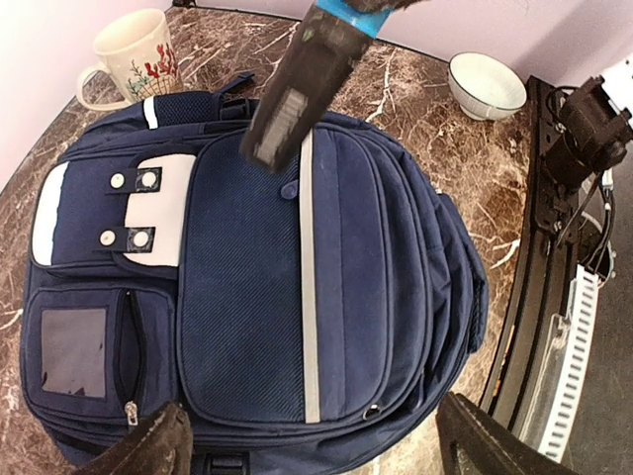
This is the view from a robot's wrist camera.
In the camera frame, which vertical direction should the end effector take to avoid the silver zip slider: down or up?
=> up
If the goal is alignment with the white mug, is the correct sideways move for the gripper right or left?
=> left
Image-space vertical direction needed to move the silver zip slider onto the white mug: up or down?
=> up
